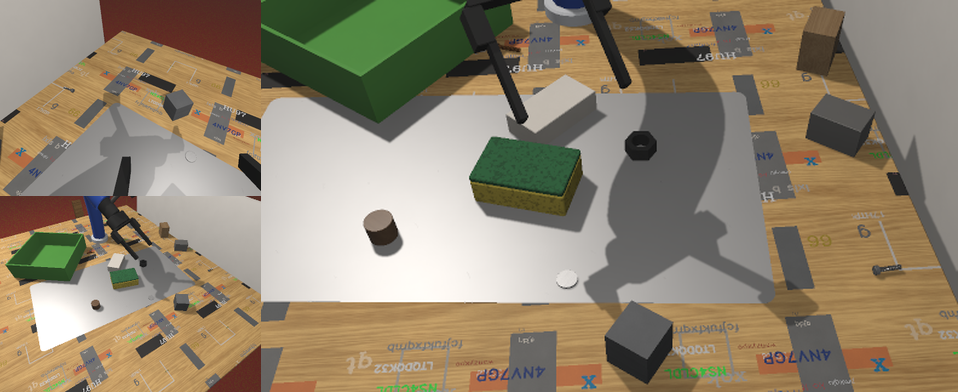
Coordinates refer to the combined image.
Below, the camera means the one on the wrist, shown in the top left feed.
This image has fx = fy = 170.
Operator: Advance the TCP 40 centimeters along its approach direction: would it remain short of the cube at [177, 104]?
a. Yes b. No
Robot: b.
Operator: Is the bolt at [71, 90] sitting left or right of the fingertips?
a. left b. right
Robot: a.
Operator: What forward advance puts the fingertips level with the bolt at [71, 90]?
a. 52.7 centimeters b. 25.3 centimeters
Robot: b.
